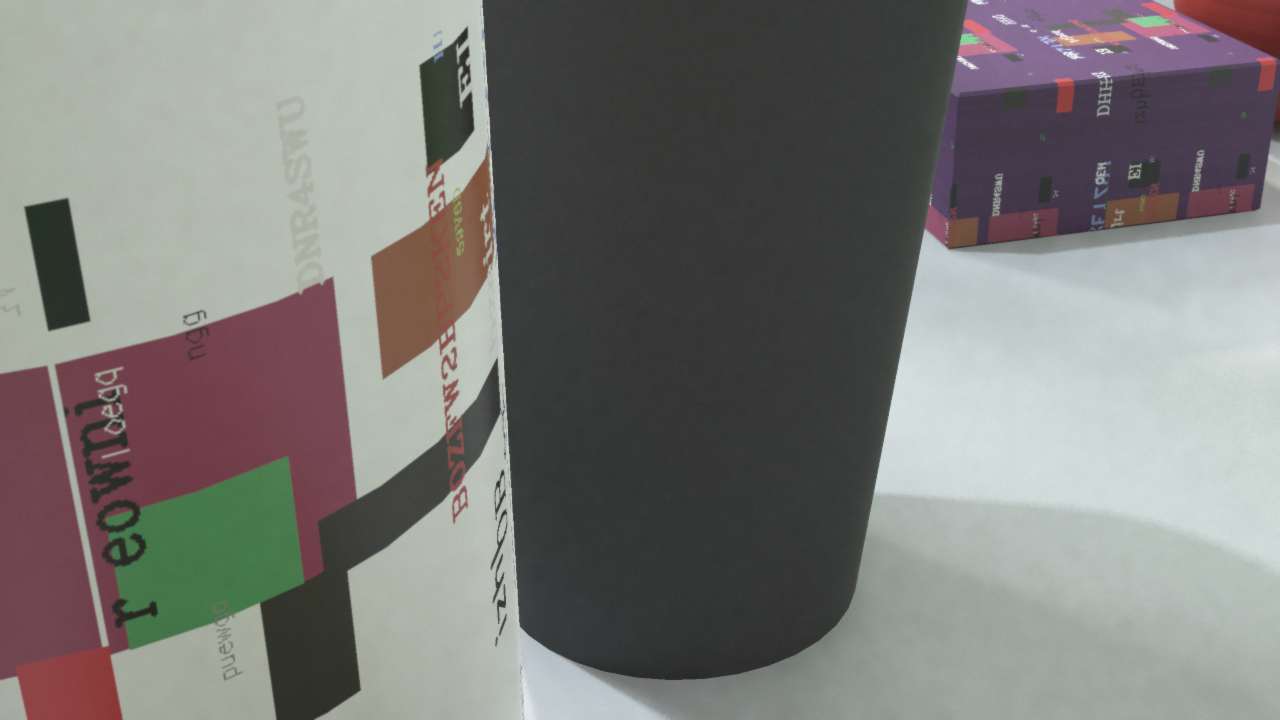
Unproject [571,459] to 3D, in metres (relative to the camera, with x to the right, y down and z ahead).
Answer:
(-0.010, 0.014, 0.235)

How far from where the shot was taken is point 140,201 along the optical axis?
10.6cm

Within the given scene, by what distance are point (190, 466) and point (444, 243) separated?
0.028 meters

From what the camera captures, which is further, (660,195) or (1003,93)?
(1003,93)

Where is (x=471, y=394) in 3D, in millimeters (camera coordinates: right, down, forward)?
(-14, 3, 140)

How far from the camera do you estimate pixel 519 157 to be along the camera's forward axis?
0.212 m

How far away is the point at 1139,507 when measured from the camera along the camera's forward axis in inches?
11.60

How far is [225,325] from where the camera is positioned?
11.3cm

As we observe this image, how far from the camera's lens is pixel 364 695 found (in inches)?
5.28

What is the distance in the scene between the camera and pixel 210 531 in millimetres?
118

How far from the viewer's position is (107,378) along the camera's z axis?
110 millimetres

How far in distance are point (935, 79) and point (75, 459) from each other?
0.140 meters

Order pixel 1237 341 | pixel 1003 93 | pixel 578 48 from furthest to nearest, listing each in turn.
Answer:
1. pixel 1003 93
2. pixel 1237 341
3. pixel 578 48

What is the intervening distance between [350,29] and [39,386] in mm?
31

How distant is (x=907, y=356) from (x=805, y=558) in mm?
109

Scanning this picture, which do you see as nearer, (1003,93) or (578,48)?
(578,48)

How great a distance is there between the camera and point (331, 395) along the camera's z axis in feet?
0.401

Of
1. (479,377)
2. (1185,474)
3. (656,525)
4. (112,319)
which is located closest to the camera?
(112,319)

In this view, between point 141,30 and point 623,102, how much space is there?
0.342 ft

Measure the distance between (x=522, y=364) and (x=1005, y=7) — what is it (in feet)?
0.849

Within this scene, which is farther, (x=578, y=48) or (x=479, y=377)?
(x=578, y=48)

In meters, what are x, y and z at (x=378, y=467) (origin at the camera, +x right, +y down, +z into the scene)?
(-0.020, 0.008, 0.128)

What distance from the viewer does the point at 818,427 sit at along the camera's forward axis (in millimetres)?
235
